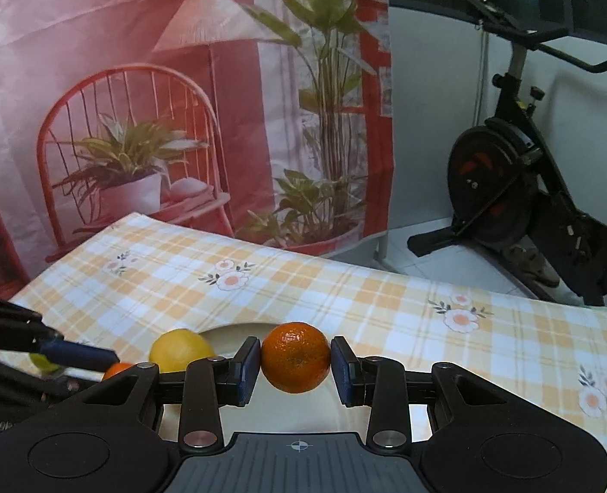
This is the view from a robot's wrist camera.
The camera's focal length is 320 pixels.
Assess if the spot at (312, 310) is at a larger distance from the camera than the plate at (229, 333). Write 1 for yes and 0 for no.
1

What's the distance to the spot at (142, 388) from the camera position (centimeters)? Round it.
The spot at (142, 388) appears at a camera distance of 7 cm.

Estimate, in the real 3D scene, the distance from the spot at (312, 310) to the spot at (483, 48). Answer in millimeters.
Measured in 3D, the distance from the spot at (312, 310) to the spot at (483, 48) is 1504 mm.

